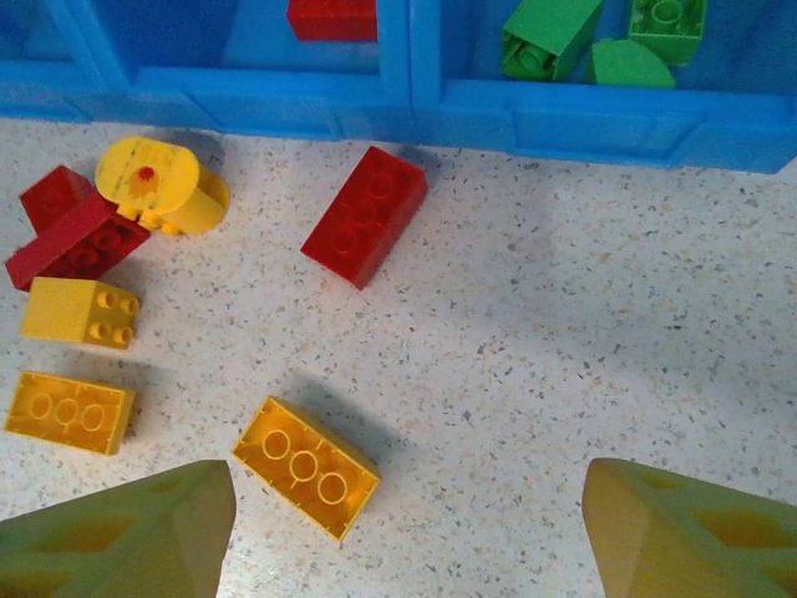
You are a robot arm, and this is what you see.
To widen the gap between the yellow brick located at (303, 460) and the green lego located at (549, 34) by moving only the yellow brick located at (303, 460), should it be shoved right or left in the image?
A) right
B) left

B) left

If a cursor moved straight across the picture from left to right, would it pass the red lego located at (380, 198) before the green lego located at (549, 34)?
A) yes
B) no

A) yes

If you convert top-origin pixel y to y-up coordinates using y' = height - y, which has the smaller y', the green lego located at (549, 34) or the yellow brick located at (303, 460)?
A) the green lego
B) the yellow brick

B) the yellow brick

